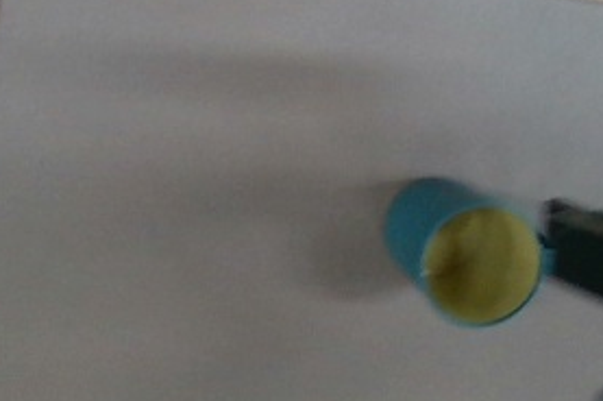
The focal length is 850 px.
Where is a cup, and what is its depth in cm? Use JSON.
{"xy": [469, 251], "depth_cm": 59.8}
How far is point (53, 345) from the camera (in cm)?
59.9
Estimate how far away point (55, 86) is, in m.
0.57
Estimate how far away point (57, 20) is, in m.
0.56
